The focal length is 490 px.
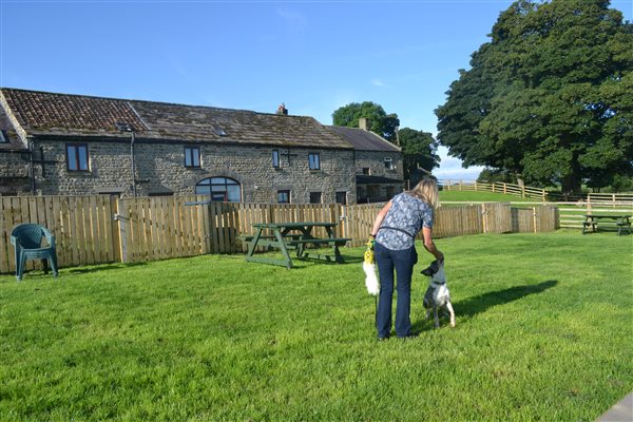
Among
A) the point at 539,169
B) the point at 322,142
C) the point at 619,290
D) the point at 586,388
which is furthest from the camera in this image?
the point at 539,169

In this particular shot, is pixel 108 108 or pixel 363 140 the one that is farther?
pixel 363 140

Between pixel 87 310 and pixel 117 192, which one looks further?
pixel 117 192

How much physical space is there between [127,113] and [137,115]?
538mm

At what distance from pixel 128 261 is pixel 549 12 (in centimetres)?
3980

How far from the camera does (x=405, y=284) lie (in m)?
4.80

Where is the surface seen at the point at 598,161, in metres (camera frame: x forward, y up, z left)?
(35.94, 3.62, -20.81)

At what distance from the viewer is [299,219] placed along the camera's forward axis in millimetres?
14445

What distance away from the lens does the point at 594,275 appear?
8609 millimetres

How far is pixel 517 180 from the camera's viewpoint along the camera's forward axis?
160 feet

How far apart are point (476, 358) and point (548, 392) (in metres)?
0.77

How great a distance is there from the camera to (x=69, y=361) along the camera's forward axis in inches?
164

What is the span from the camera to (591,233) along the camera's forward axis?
69.6 ft

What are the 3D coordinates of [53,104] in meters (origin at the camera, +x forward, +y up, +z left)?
(24.20, 5.27, 13.07)

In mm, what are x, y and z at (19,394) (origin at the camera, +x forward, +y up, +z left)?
(3475, -1305, 2117)

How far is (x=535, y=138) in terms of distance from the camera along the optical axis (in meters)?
39.0

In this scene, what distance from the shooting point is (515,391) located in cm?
347

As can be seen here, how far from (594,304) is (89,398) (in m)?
5.79

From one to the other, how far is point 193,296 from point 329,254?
5187 mm

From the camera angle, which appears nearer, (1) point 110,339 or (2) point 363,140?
(1) point 110,339

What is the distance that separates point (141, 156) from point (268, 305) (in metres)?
20.5

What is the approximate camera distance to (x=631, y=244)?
604 inches

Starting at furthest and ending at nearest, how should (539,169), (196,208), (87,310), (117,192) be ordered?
(539,169) → (117,192) → (196,208) → (87,310)
